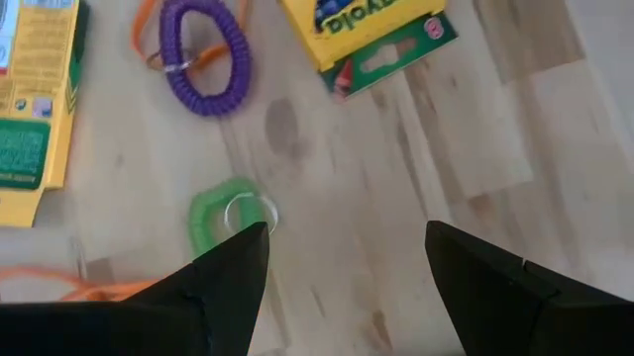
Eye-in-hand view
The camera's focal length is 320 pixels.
fingertip plane to the purple coil:
62 millimeters
the purple coil lateral displacement:
left 61 millimeters
Aim at the purple coil image vertical direction:
up
